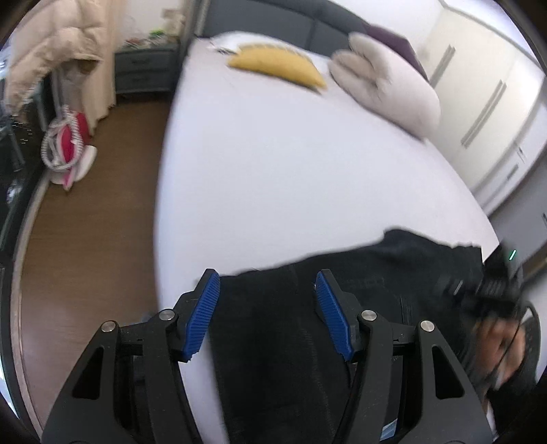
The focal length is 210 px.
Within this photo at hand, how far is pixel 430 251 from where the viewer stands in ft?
1.00

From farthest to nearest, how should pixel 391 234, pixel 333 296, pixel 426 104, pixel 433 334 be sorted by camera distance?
pixel 426 104, pixel 391 234, pixel 333 296, pixel 433 334

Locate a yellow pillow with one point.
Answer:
(277, 67)

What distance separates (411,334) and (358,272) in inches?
7.03

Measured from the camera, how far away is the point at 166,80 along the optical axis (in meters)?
1.06

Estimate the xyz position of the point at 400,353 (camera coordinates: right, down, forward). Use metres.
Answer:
(0.054, 0.053, 0.061)

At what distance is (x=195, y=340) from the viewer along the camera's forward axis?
71mm

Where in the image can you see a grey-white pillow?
(386, 81)

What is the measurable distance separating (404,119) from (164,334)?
125.3 centimetres

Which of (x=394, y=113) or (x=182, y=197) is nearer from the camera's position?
(x=182, y=197)

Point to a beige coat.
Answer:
(51, 51)

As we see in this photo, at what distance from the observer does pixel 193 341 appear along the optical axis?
6.9 cm

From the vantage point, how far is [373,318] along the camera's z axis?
7.2cm

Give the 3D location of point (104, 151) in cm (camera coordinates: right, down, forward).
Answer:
(-96.8, -42.5, 90.9)

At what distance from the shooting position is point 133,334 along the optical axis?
2.49 inches

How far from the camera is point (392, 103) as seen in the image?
0.82 meters

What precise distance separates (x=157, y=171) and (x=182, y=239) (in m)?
0.99

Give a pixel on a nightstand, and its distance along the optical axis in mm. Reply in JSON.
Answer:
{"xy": [143, 68], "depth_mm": 943}

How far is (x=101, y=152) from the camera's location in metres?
0.90

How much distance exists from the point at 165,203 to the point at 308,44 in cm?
176.8

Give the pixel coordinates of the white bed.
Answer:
(291, 164)

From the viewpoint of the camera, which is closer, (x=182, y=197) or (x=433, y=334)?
(x=433, y=334)
